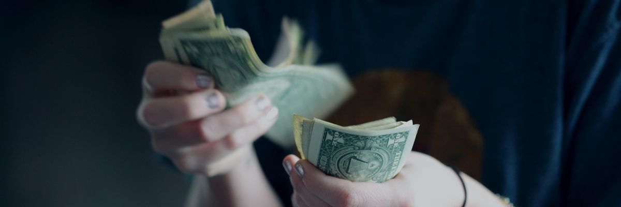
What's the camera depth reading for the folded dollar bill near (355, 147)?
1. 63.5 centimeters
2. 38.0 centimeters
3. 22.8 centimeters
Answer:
2
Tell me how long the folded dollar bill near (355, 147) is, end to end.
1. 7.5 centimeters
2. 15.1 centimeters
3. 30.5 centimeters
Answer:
1
